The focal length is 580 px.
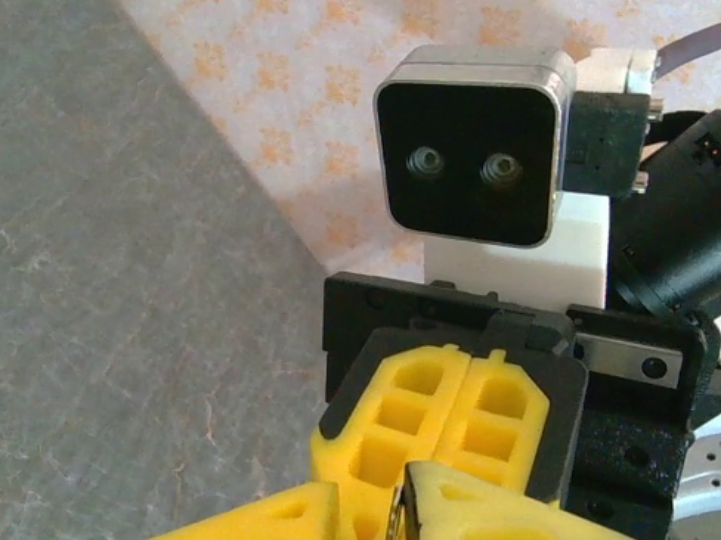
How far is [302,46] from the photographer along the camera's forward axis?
73.3cm

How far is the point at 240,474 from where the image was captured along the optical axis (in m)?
0.48

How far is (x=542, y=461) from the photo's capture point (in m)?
0.11

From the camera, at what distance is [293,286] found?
694 mm

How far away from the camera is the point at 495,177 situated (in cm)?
13.3

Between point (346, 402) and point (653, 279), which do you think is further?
point (653, 279)

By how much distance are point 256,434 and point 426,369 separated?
0.42 meters

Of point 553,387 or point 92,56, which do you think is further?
point 92,56

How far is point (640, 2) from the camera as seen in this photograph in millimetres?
610

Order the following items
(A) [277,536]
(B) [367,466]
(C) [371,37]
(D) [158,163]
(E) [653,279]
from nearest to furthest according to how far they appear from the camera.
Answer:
(A) [277,536]
(B) [367,466]
(E) [653,279]
(D) [158,163]
(C) [371,37]

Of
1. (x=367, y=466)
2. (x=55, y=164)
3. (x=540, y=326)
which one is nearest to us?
(x=367, y=466)

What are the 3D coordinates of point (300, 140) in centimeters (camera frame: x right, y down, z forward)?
(-7.9, -17.1, 77.4)

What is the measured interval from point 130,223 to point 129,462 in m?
0.23

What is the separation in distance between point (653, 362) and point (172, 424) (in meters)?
0.39

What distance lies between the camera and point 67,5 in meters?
0.66

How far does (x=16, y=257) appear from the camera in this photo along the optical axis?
429 mm

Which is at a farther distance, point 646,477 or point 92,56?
point 92,56

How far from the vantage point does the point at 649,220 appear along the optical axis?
0.21 m

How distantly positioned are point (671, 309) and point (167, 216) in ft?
1.62

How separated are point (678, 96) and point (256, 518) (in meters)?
0.70

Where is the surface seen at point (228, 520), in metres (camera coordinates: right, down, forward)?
(-0.017, 0.032, 0.074)

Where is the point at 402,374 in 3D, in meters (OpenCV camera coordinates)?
(0.010, 0.024, 0.133)

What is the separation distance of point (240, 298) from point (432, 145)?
0.49 meters
